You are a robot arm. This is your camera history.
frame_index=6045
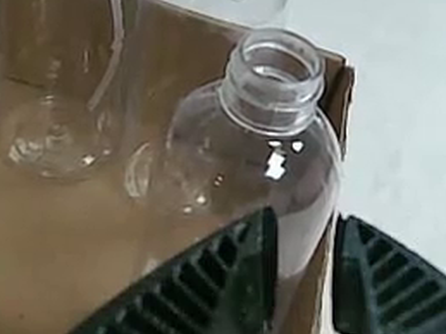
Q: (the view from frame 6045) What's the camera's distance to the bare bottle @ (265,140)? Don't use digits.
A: fifteen centimetres
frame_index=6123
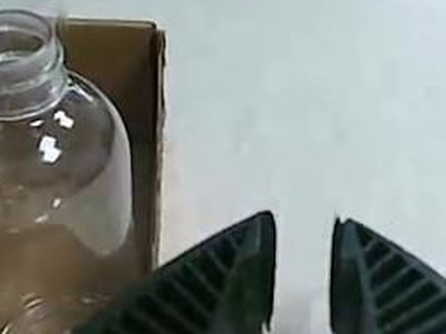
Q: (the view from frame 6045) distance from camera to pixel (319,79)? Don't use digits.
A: fifteen centimetres
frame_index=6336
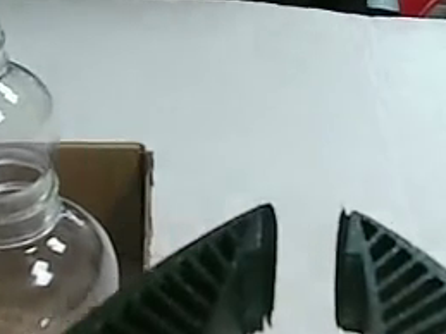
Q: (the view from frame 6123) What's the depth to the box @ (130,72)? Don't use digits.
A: twenty-six centimetres
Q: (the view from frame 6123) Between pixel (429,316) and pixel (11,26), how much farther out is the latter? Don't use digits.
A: five centimetres
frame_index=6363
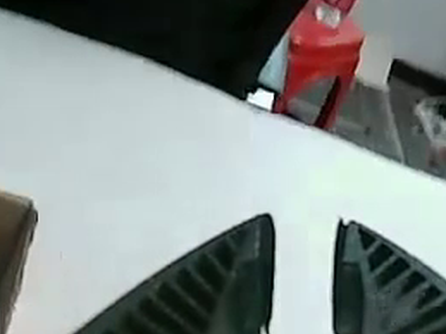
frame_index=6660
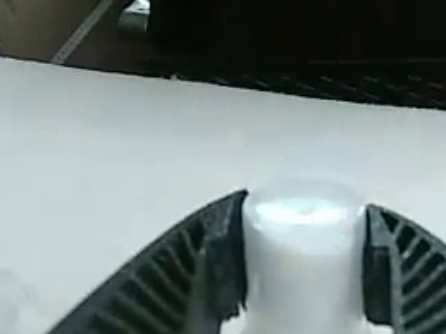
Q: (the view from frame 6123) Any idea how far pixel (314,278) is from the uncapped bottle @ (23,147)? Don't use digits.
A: twelve centimetres
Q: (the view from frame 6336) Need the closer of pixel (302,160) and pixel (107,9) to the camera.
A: pixel (302,160)
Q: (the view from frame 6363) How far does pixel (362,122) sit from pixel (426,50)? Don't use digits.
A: forty-four centimetres
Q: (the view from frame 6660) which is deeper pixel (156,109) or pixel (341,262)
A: pixel (156,109)
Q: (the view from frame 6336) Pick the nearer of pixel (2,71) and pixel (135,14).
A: pixel (2,71)
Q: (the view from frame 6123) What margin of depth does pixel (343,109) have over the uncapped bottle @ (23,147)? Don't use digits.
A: fifteen centimetres
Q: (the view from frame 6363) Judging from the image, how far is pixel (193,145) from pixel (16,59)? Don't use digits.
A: eleven centimetres
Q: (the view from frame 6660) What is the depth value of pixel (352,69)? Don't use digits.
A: fifty-eight centimetres
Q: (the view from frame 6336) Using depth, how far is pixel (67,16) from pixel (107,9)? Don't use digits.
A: two centimetres
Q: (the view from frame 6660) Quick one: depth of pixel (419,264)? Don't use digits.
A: eleven centimetres
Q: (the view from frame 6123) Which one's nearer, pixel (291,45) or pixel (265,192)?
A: pixel (265,192)
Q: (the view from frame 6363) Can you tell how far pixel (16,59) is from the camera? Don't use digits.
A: forty-six centimetres
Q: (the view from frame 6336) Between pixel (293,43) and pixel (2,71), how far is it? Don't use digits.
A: twenty-four centimetres
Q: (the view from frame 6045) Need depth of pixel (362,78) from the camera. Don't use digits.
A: thirty-three centimetres
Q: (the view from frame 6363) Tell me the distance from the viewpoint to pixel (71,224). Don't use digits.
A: thirty-eight centimetres
